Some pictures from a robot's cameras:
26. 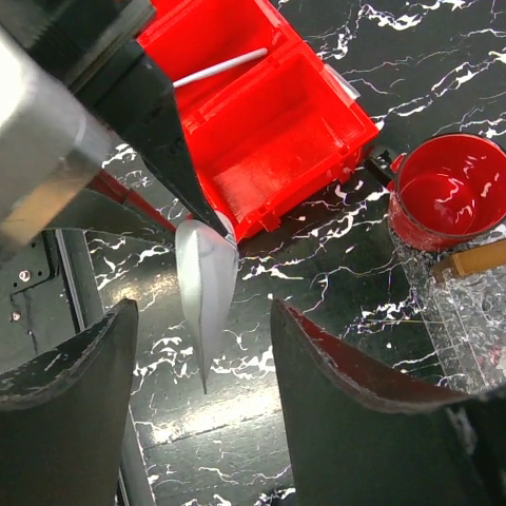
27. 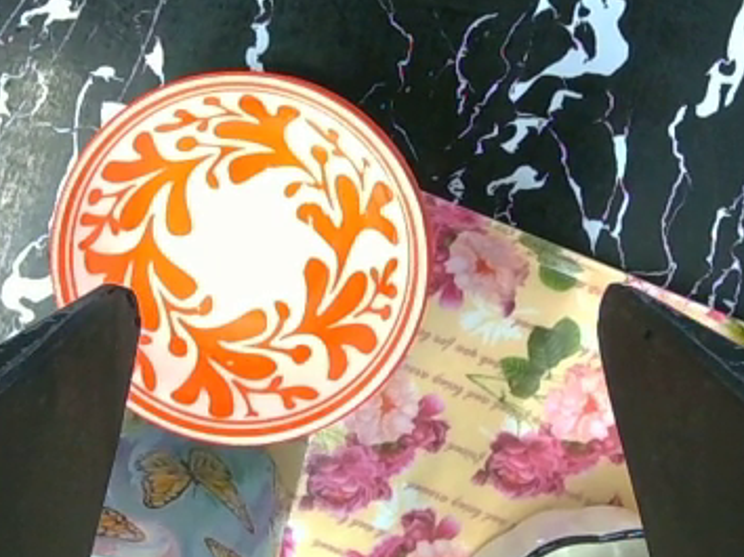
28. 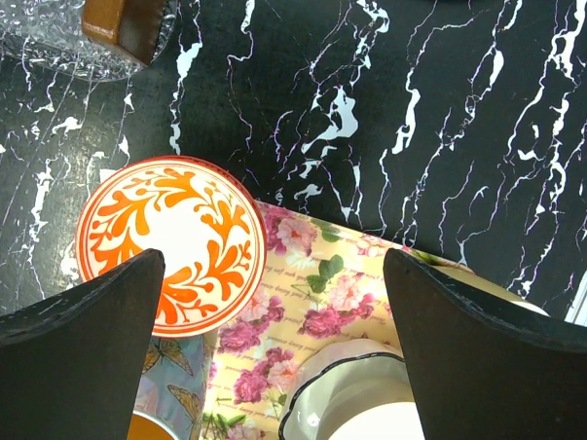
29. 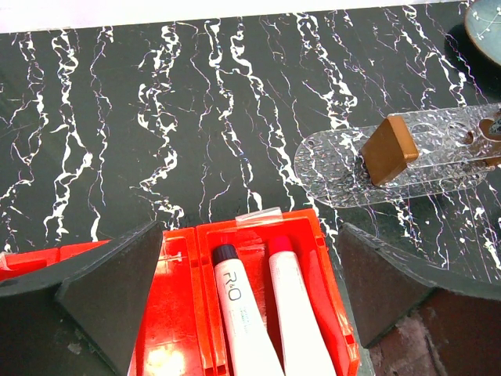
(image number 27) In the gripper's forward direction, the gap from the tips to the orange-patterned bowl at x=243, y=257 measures 9.3 cm.
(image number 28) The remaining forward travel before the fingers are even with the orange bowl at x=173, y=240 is 8.1 cm.
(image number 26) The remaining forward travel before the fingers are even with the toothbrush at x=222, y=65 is 39.5 cm.
